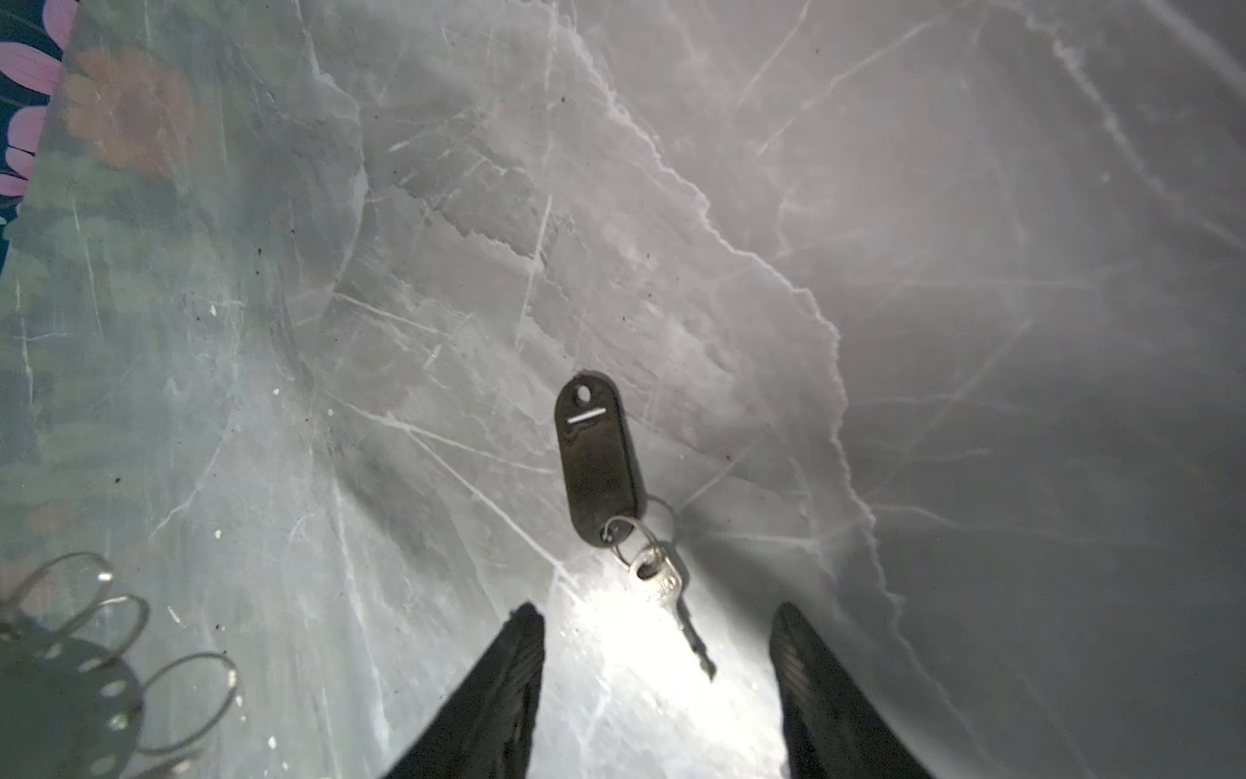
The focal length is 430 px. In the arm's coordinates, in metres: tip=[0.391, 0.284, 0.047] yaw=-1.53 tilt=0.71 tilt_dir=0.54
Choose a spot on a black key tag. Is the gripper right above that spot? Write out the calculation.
Black key tag: at (598, 458)
Going straight down, the gripper lands at: (688, 582)
Offset right in the picture ≈ -0.027 m
Offset up in the picture ≈ 0.032 m
Picture right, in the arm's axes = (cos(yaw), sin(yaw)) = (cos(-1.53), sin(-1.53)) = (0.041, -0.999)
Picture up, in the arm's axes = (-sin(yaw), cos(yaw)) = (0.999, 0.041)
Move = offset right · picture right + offset up · picture up = -0.027 · (0.041, -0.999) + 0.032 · (0.999, 0.041) = (0.031, 0.028) m
Goal = tip + move = (0.391, 0.284) + (0.031, 0.028) = (0.422, 0.312) m
Distance to move = √(0.031² + 0.028²) = 0.042 m
Lined up (within 0.02 m)? 0.042 ≥ 0.02, so no
